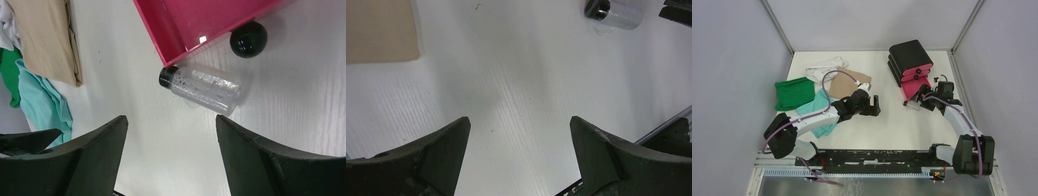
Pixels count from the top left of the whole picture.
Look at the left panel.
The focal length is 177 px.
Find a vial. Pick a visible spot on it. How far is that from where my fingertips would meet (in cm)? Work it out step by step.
Where the fingertips would meet: pixel (170, 118), depth: about 15.0 cm
Vial: pixel (204, 90), depth: about 18.8 cm
Ahead = object depth - fingertip depth = 18.8 - 15.0 = 3.8 cm
Right of the fingertips: about 3.6 cm
Down from the fingertips: about -2.5 cm
Distance = sqrt(ahead^2 + right^2 + down^2) = sqrt(3.8^2 + 3.6^2 + (-2.5)^2) = 5.8 cm
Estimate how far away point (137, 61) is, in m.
0.268
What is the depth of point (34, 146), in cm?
30.9
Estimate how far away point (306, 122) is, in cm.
16.4
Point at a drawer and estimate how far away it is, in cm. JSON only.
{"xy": [204, 20], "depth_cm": 19.2}
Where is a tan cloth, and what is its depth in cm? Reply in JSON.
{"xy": [45, 37], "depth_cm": 37.0}
